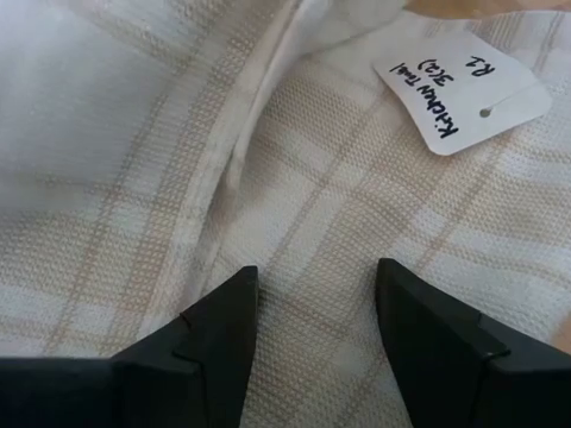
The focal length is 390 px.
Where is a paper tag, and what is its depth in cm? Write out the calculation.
Pixel: (456, 96)
Opposite edges: (413, 119), (507, 54)
Apparent size = √((507 − 413)² + (119 − 54)²) = 114 px
Real size ≈ 3.6 cm
Depth = focal length × real size ÷ apparent size = 390 × 3.6 ÷ 114 = 12.3 cm
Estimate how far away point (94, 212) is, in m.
0.110
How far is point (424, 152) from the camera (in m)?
0.117
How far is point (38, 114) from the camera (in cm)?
9.9
